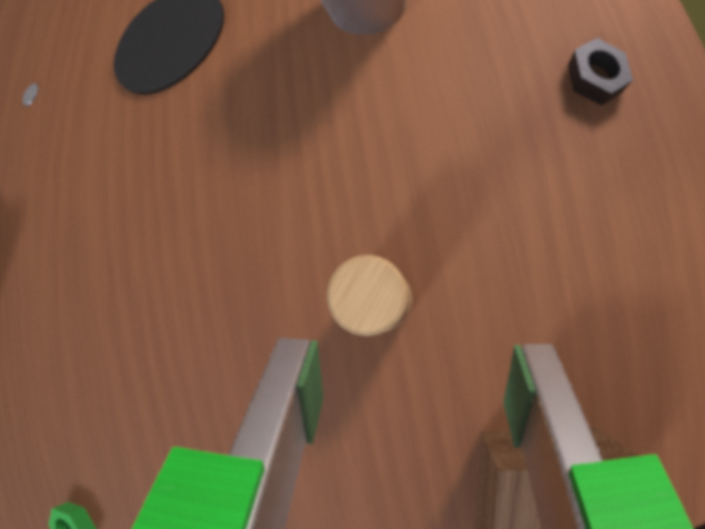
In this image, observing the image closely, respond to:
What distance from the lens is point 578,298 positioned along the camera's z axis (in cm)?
20.1

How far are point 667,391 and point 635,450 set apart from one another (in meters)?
0.036

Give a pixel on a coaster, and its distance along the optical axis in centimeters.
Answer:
(169, 40), 26.2 centimeters

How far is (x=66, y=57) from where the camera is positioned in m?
0.289

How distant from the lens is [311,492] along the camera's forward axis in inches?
8.41

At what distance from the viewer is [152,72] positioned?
260 millimetres

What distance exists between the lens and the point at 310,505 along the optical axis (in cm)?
21.3

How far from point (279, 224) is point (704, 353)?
0.811ft

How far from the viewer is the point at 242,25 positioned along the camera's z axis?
257 millimetres

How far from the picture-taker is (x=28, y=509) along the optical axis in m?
0.249

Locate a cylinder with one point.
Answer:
[368, 296]

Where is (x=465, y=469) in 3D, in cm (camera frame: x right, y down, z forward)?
(5.5, 10.5, 20.1)

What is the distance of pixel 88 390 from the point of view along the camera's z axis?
24.6 centimetres

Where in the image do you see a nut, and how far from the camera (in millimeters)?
(604,62), 205 millimeters

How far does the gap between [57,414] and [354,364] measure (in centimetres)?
21.9

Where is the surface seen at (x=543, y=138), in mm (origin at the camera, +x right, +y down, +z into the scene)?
(101, -68, 214)

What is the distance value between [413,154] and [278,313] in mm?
110
